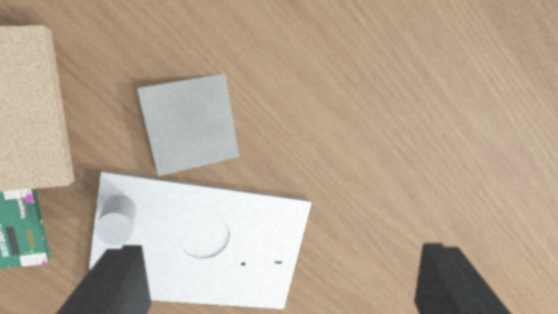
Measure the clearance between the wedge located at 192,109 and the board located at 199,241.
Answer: 0.2 inches
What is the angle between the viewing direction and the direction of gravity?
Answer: 20 deg
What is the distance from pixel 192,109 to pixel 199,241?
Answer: 5.0 inches
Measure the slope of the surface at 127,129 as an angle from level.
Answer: 0 deg
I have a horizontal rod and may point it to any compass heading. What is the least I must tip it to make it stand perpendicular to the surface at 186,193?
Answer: 90 deg
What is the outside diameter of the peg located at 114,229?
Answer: 1.1 inches
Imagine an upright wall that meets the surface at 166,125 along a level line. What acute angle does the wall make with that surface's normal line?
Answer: 10 deg
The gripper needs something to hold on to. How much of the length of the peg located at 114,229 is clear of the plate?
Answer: 1.7 inches
